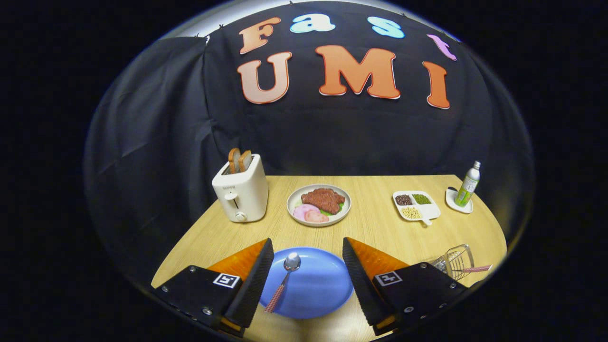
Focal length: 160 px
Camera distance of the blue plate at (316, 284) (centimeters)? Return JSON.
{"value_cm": 23.3}
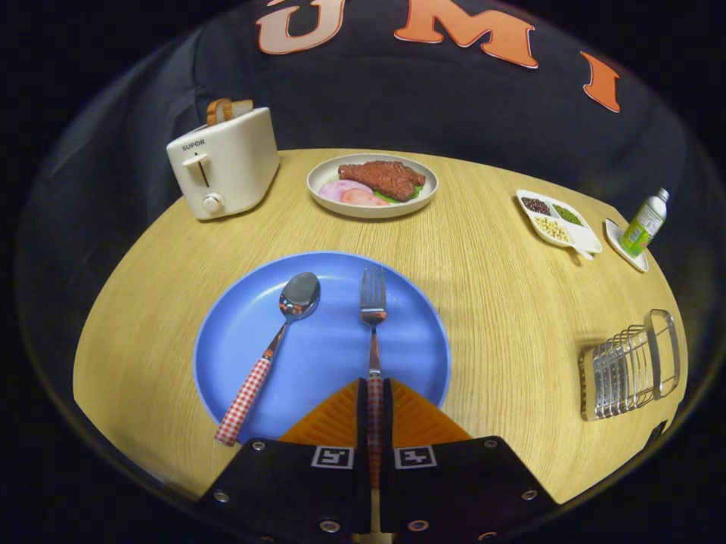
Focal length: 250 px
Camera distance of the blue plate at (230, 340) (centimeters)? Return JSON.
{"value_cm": 18.8}
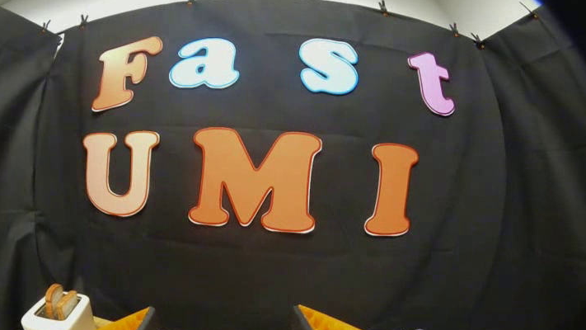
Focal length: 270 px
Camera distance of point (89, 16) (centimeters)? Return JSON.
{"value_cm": 79.3}
